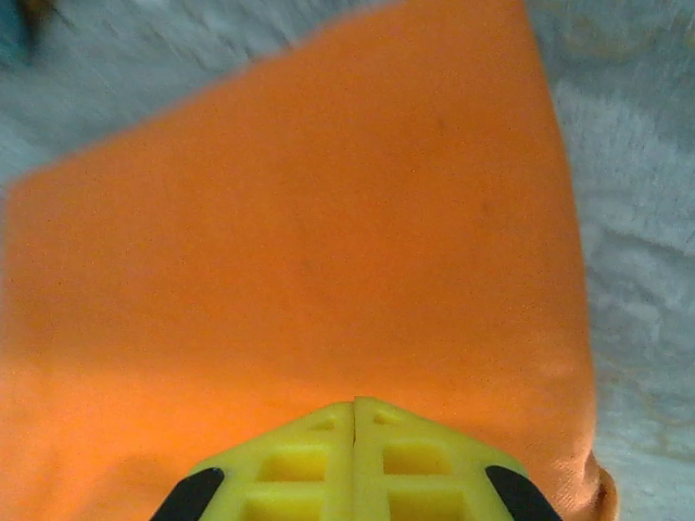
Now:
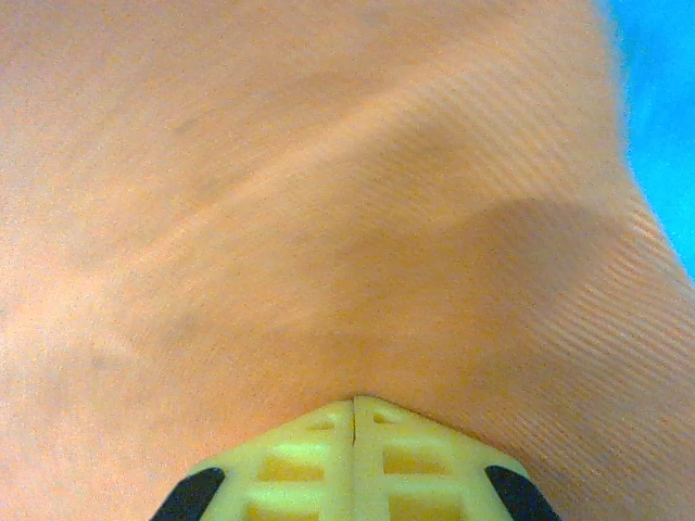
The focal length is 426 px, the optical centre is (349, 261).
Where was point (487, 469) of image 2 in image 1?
on the gripper
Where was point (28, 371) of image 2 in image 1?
hidden
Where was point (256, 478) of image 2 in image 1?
on the gripper
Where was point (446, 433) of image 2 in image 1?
on the gripper
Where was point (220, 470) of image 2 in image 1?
on the gripper
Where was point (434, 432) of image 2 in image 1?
on the gripper
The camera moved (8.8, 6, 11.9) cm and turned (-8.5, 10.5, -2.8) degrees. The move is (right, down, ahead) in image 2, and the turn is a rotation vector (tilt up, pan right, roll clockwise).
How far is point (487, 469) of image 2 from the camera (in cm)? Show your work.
Same point in image 1: it moves with the camera, so can't triangulate
Depth ≈ 6.2 cm
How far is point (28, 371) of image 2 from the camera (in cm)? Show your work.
Same point in image 1: hidden, so can't triangulate
Depth ≈ 12.9 cm
